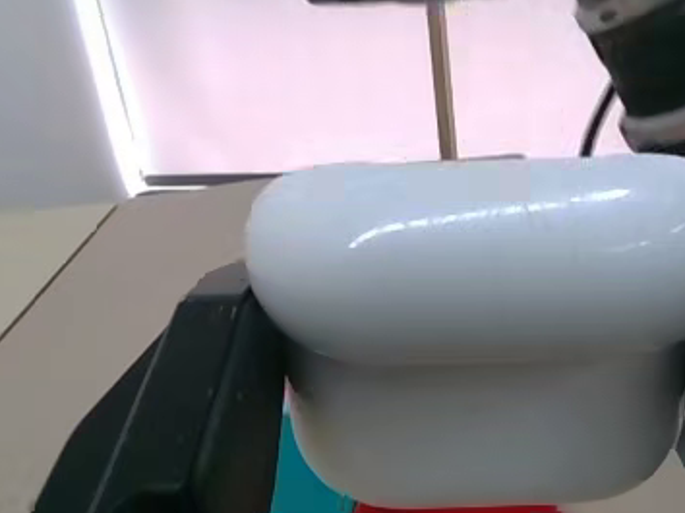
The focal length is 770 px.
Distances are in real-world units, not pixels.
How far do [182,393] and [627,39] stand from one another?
0.26 metres

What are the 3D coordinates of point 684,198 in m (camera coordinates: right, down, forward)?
(0.034, -0.006, 0.073)

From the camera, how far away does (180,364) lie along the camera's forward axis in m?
0.07

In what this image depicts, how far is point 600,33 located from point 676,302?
0.773 ft

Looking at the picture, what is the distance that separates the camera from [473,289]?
0.246ft

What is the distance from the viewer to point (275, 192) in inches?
3.24

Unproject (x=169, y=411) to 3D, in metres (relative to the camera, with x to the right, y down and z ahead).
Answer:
(-0.015, 0.014, 0.068)

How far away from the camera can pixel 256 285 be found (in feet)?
0.27

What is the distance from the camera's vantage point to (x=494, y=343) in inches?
3.07

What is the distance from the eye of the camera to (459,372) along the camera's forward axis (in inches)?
3.45

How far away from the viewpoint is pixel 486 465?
9.4 centimetres

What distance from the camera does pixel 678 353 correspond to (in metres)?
0.09

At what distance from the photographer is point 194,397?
0.07 metres

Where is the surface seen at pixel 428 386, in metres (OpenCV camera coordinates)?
(0.010, 0.015, 0.089)
